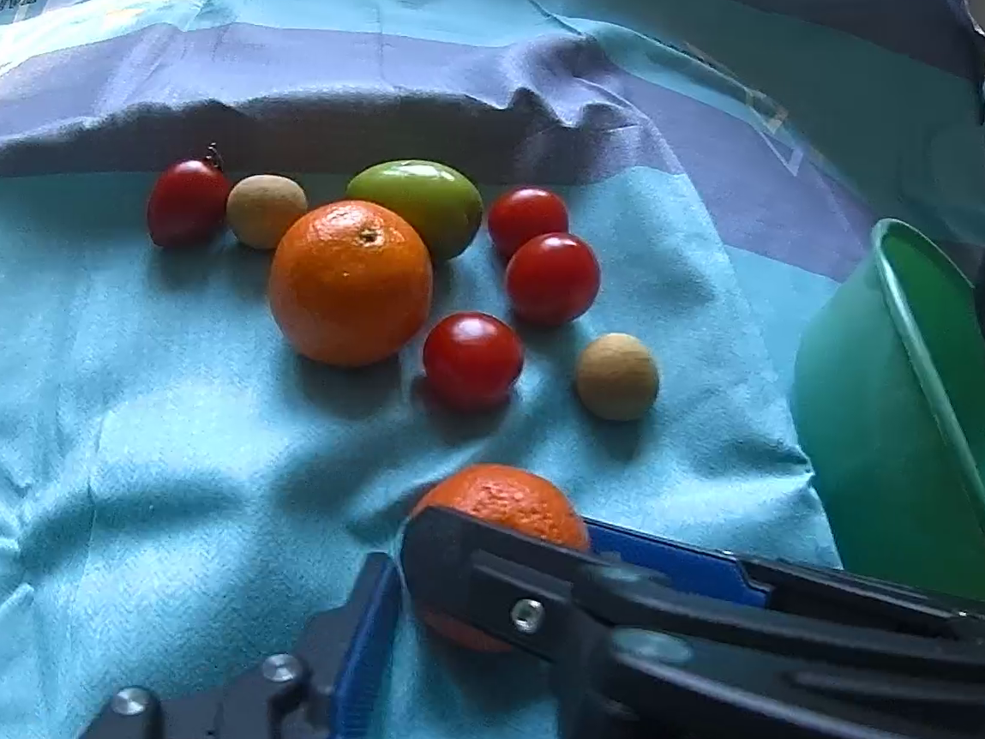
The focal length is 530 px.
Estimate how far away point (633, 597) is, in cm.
6.1
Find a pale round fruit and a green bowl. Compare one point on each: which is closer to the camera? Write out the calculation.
Pale round fruit: pixel (618, 376), depth ≈ 15.3 cm
Green bowl: pixel (894, 415), depth ≈ 12.7 cm
Depths: 12.7 < 15.3
Closer: green bowl
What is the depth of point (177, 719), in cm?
6.6
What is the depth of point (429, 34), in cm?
24.3
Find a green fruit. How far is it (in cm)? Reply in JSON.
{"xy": [428, 195], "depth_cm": 14.9}
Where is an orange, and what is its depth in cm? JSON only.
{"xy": [351, 268], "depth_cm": 11.7}
